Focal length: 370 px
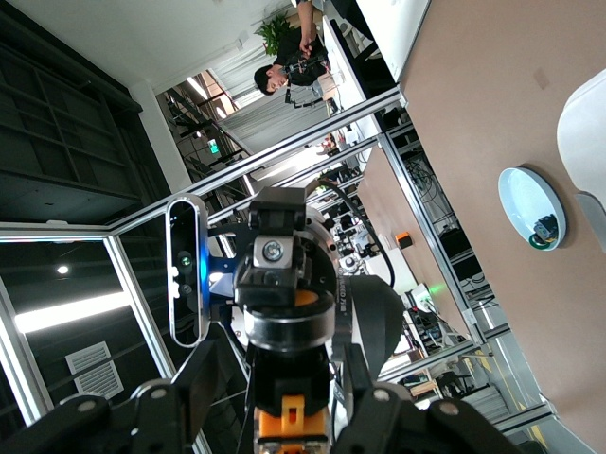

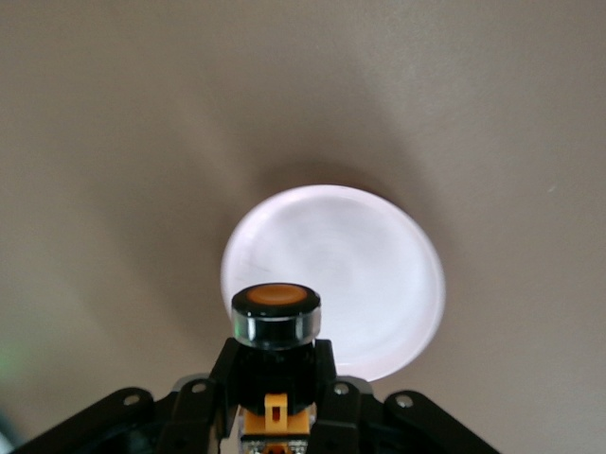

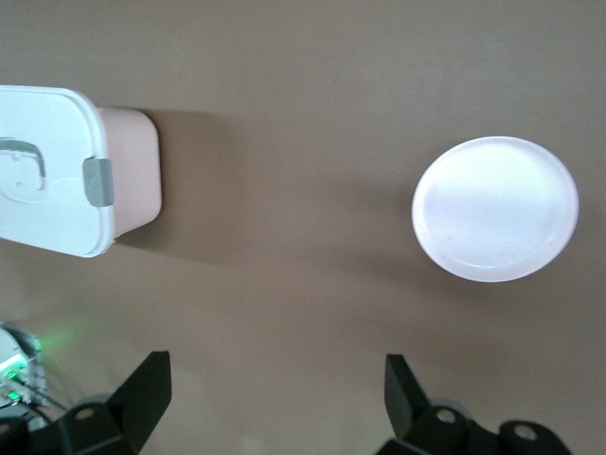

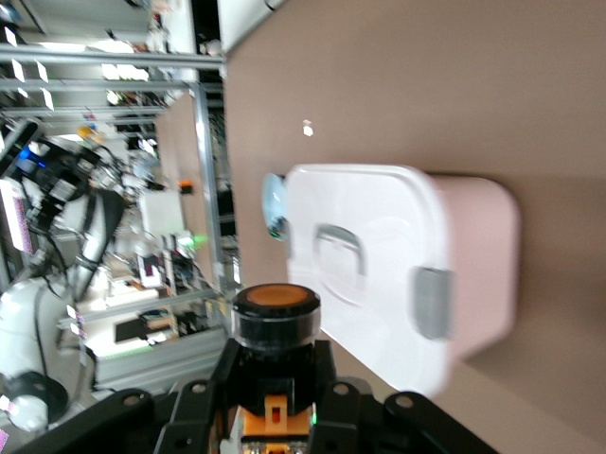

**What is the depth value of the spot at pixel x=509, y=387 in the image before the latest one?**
51.2 centimeters.

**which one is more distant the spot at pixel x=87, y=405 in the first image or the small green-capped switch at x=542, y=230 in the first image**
The small green-capped switch at x=542, y=230 in the first image.

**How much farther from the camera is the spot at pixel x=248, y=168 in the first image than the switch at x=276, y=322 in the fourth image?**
116.1 centimeters.

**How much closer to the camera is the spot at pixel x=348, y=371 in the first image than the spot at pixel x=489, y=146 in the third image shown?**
31.1 centimeters.

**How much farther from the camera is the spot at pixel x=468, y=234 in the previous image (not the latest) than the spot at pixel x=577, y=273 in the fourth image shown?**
13.0 centimeters.

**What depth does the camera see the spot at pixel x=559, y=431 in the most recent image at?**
38.7 centimeters.

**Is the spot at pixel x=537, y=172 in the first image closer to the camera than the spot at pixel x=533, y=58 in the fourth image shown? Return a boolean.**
False

